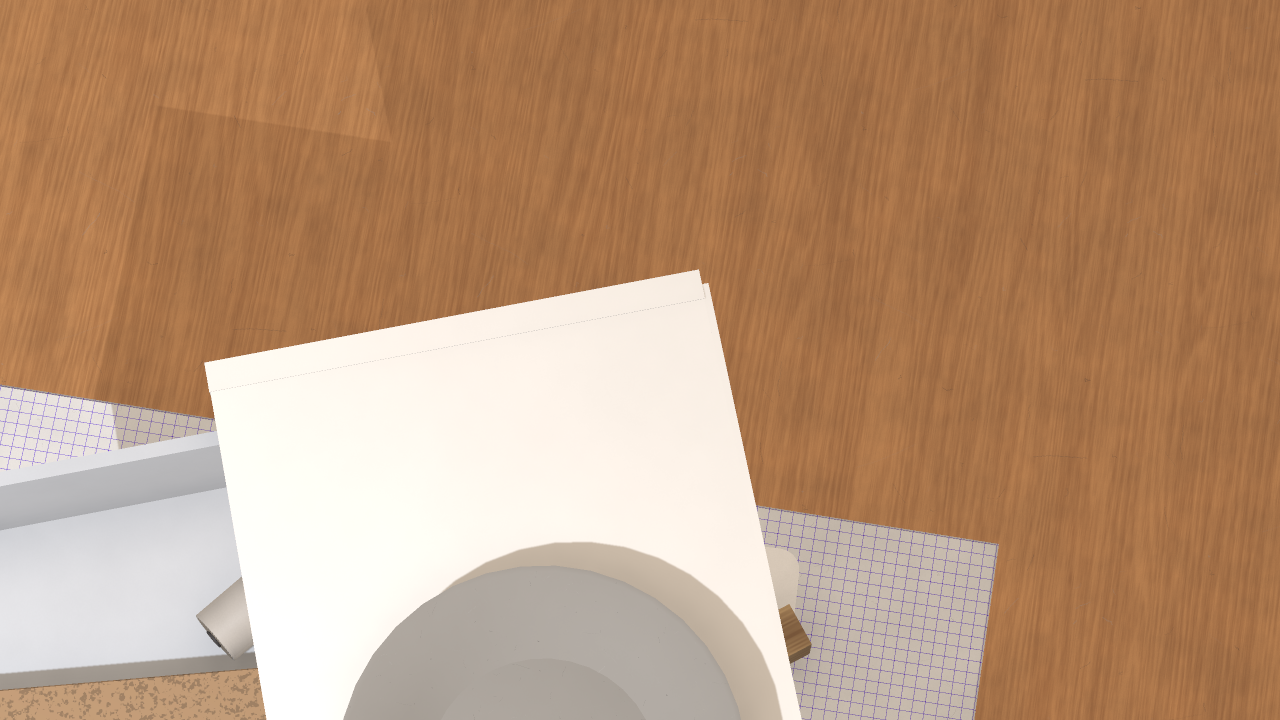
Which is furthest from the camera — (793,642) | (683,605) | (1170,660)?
(1170,660)

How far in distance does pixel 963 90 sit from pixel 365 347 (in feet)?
4.725

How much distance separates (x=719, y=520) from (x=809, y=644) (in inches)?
20.11

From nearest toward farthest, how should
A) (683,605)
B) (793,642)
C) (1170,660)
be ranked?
1. (683,605)
2. (793,642)
3. (1170,660)

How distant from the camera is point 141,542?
2053 millimetres

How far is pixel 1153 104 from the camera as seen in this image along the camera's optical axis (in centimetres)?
330.1

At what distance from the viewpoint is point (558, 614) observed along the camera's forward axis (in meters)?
1.899

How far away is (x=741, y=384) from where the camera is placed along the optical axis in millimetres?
3225

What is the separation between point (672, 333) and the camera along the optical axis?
195.7 centimetres

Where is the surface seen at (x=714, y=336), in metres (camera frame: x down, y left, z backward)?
(-0.013, -0.040, -1.956)

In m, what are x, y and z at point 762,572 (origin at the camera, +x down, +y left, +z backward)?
(0.111, -0.064, -1.919)

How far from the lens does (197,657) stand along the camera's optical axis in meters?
2.035

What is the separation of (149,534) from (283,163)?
4.133ft

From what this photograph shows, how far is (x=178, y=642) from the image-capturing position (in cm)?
203.7

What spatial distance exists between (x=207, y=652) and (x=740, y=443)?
0.331 meters

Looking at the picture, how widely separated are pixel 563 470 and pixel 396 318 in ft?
4.338

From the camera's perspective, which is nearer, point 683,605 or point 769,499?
point 683,605

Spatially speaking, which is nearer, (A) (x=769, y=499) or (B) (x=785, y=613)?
(B) (x=785, y=613)

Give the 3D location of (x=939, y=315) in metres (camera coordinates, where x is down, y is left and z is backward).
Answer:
(-0.039, -0.265, -3.244)

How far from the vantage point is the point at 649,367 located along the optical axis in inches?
76.82

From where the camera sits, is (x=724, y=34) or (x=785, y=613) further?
(x=724, y=34)

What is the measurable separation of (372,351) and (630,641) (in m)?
0.212

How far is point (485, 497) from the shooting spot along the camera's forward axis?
193.1 centimetres
